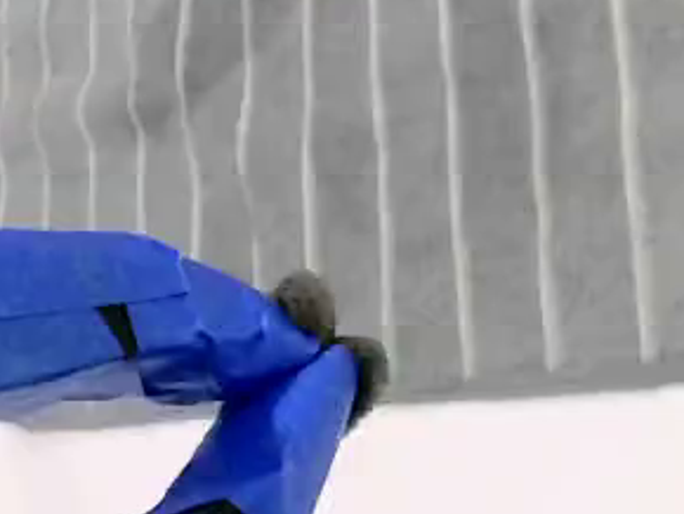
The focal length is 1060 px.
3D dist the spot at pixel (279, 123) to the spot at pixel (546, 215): 9 centimetres
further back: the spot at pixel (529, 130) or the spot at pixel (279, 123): The spot at pixel (279, 123)
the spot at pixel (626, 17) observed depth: 25 centimetres
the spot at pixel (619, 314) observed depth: 24 centimetres
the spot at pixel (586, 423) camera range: 25 centimetres
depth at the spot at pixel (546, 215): 26 centimetres
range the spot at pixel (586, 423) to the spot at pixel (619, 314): 3 centimetres
